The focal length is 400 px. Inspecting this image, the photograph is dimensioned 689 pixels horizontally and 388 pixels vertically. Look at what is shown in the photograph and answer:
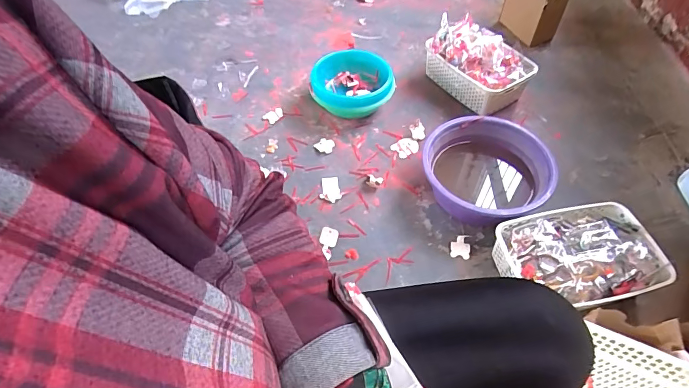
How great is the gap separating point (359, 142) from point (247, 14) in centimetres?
86.2

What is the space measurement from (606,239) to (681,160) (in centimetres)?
50.1

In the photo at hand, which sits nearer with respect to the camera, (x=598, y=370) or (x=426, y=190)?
(x=598, y=370)

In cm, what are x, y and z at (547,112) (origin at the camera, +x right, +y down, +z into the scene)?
(58.0, -23.4, 113.5)

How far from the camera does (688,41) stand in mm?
1226

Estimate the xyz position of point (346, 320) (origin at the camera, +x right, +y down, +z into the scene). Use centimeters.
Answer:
(0.1, 8.4, 26.3)

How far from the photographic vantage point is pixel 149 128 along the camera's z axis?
0.180m

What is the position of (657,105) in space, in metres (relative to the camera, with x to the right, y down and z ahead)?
(0.902, -0.255, 1.143)

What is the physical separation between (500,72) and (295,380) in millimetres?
1033

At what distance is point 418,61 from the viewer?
1.367m

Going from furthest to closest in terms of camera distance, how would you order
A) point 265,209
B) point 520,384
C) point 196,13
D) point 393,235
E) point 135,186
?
point 196,13
point 393,235
point 520,384
point 265,209
point 135,186

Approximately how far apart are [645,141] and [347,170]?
80.9 cm

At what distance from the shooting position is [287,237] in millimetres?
298

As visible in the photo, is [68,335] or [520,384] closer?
[68,335]

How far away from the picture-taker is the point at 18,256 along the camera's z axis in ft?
0.454

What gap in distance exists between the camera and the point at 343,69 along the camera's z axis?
3.868 ft

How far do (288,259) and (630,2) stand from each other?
5.840 feet

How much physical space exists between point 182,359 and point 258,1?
178.3 cm

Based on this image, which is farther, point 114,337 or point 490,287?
point 490,287

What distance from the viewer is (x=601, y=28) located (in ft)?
4.914

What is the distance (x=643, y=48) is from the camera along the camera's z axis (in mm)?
1347

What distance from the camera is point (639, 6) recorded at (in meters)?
1.431

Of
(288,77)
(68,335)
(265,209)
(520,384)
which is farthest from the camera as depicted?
(288,77)
